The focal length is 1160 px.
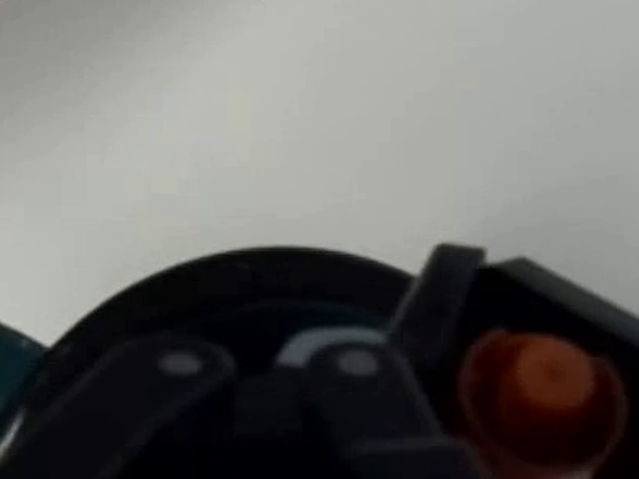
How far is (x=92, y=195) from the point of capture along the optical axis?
291 millimetres

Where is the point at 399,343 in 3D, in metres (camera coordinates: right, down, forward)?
(0.010, 0.013, 0.143)

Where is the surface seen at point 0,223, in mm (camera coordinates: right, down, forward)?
(-81, -4, 289)

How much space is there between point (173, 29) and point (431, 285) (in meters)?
0.17

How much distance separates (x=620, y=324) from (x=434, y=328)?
2.2 cm

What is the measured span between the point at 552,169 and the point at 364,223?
0.162ft

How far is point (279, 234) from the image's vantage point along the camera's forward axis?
28.9 cm

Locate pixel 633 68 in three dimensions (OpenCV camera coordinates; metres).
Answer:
(0.080, -0.044, 0.301)

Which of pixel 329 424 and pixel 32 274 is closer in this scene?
pixel 329 424

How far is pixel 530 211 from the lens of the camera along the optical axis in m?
0.29

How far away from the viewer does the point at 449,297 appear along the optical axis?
0.15 m

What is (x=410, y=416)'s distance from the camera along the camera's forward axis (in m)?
0.11

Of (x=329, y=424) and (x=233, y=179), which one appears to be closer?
(x=329, y=424)

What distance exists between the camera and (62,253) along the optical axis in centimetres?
28.7

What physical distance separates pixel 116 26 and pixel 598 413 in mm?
211

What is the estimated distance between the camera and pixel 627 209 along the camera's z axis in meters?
0.29

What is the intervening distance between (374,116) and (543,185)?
0.150 feet

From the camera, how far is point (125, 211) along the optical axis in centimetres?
29.0

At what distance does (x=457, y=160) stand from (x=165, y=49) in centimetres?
8.1

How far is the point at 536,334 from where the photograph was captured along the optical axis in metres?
0.14
